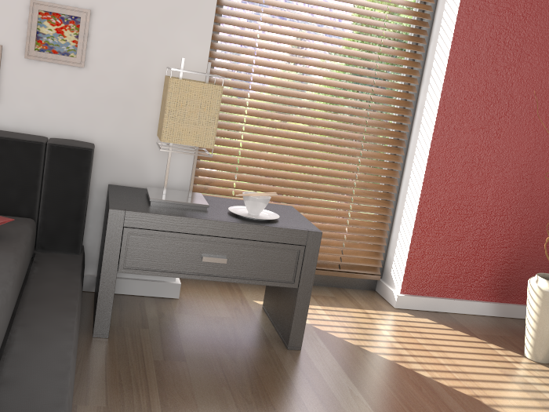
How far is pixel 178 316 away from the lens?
2.52 m

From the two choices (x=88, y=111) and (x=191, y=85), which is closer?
(x=191, y=85)

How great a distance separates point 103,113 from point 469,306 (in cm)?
180

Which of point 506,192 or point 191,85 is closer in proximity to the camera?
point 191,85

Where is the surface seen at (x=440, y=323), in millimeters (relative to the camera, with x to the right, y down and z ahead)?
(701, 497, 2949)

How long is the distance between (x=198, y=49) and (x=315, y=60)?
0.65m

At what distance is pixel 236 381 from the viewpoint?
6.83 ft

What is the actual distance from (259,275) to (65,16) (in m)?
1.12

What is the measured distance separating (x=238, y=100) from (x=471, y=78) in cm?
98

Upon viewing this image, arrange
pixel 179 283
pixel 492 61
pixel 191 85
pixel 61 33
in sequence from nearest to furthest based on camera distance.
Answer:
pixel 191 85 < pixel 61 33 < pixel 179 283 < pixel 492 61

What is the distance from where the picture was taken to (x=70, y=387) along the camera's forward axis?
4.98 ft

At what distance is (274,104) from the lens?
116 inches

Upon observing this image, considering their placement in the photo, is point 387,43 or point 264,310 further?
point 387,43

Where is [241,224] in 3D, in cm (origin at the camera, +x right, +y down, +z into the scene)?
(-11, 6, 225)

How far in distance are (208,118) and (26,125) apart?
0.68 m

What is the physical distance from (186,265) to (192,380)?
0.38 meters

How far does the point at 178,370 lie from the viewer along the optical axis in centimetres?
209

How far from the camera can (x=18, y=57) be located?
2.40 meters

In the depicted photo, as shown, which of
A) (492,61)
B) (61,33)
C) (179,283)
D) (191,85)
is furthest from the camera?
(492,61)

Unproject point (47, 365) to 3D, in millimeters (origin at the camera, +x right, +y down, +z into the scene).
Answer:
(-512, 359, 1573)

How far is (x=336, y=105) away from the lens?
10.0 ft

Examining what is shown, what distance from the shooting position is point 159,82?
2526 mm

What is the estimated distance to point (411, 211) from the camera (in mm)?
3044
